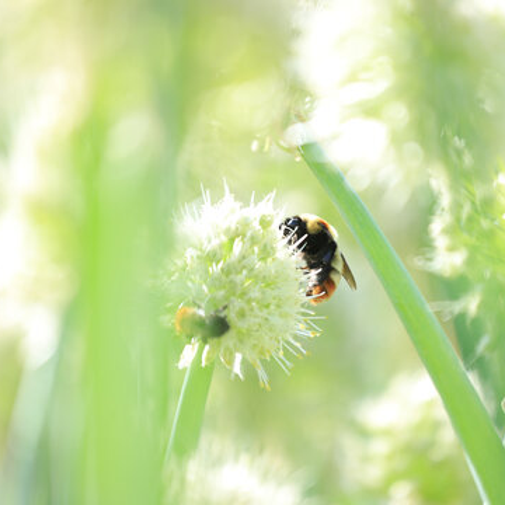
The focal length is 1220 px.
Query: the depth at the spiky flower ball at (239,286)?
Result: Approx. 21.4 centimeters.
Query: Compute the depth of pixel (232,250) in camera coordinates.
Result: Approx. 22.1 centimeters.
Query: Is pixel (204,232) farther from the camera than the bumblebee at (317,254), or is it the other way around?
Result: The bumblebee at (317,254).
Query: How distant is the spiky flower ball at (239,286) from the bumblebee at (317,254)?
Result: Approx. 7.4 centimeters.
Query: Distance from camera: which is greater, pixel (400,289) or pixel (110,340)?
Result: Pixel (400,289).
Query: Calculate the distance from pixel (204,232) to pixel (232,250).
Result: Approx. 0.7 centimeters.
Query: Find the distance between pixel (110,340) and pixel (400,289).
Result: Approx. 7.4 centimeters.
